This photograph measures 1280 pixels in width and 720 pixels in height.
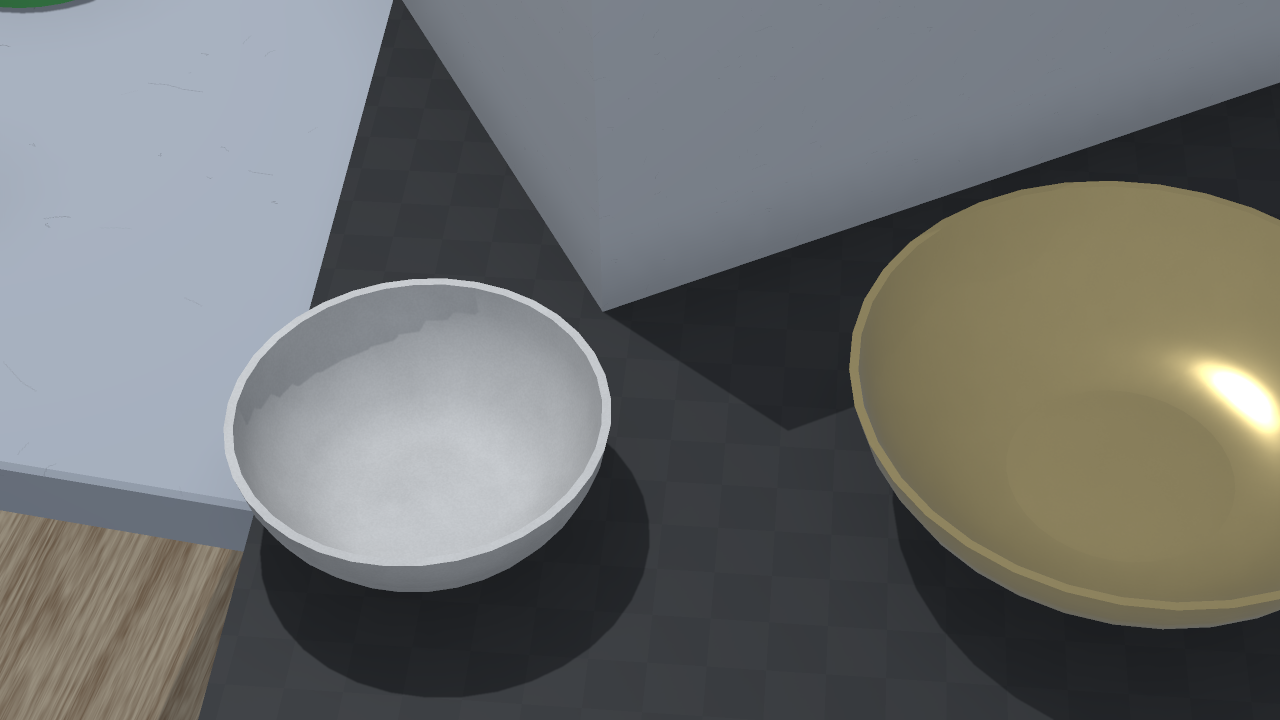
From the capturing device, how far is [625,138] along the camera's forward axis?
2.489 feet

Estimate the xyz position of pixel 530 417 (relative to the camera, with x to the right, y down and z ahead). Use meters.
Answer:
(-0.038, 0.020, 0.760)

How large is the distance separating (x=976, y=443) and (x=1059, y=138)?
6.36 inches

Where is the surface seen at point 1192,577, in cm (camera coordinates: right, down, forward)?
(18.0, 7.1, 71.9)

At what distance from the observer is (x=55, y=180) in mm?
871

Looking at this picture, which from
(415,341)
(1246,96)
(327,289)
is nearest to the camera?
(415,341)

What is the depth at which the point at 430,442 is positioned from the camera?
765 millimetres

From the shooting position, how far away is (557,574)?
0.73 metres

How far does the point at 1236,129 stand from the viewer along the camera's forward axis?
0.88 meters

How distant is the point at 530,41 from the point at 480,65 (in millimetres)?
77

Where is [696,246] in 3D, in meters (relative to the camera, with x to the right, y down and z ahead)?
(0.021, -0.042, 0.812)

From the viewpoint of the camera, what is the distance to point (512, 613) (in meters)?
0.72

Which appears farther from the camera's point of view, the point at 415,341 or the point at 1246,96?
the point at 1246,96

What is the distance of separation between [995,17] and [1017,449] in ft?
0.53

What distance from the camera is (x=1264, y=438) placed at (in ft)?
2.49

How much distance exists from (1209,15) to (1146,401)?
0.17 metres

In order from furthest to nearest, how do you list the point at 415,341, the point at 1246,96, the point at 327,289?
the point at 1246,96, the point at 327,289, the point at 415,341

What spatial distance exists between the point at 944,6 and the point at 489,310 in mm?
195

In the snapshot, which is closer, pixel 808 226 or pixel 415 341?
pixel 415 341

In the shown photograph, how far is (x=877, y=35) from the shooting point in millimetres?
779

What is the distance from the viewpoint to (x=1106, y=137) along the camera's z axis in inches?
34.42

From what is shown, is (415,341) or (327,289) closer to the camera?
(415,341)

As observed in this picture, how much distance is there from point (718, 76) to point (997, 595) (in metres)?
0.20
